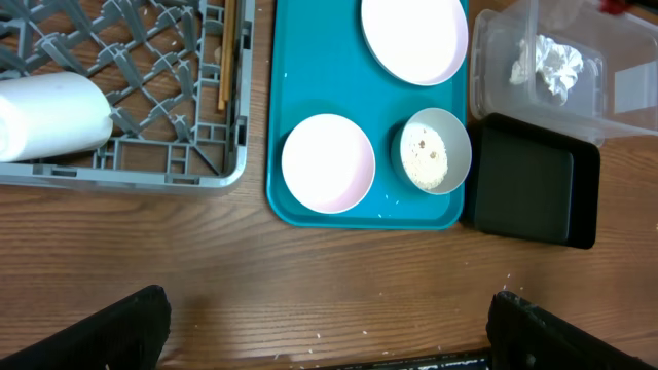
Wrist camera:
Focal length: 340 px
### Say how far the tool tip is from the bowl at (327, 157). I need it in m. Tell me briefly.
Approximately 0.344 m.

